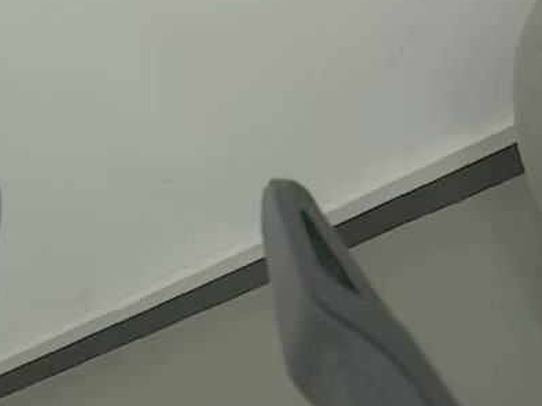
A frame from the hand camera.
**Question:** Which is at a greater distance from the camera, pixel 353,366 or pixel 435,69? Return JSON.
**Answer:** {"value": "pixel 435,69"}

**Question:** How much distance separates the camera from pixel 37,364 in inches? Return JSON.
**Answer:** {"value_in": 35.8}

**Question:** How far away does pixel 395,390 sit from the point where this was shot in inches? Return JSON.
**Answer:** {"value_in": 3.2}

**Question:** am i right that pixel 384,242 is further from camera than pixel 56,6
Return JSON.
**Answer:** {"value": true}

